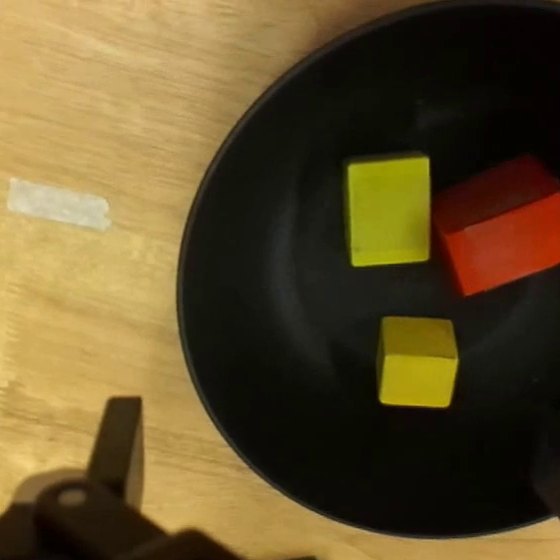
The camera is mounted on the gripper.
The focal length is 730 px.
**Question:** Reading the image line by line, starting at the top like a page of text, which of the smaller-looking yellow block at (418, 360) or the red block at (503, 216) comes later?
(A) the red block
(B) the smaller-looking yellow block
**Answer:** (B) the smaller-looking yellow block

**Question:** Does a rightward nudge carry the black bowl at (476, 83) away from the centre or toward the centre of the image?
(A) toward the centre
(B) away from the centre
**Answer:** (B) away from the centre

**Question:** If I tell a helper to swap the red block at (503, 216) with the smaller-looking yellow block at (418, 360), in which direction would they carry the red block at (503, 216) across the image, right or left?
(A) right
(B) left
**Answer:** (B) left

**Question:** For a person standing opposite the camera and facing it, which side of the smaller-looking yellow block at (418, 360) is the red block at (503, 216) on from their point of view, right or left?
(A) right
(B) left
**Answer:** (B) left

